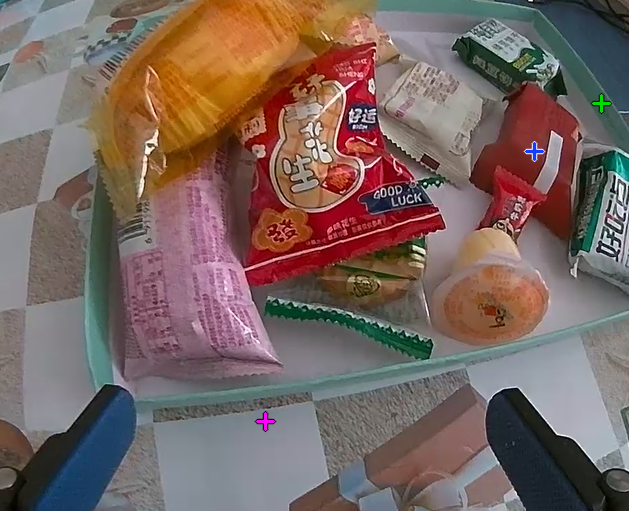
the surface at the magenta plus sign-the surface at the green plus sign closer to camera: surface at the magenta plus sign
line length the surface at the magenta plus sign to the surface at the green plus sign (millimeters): 272
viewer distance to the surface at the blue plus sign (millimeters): 183
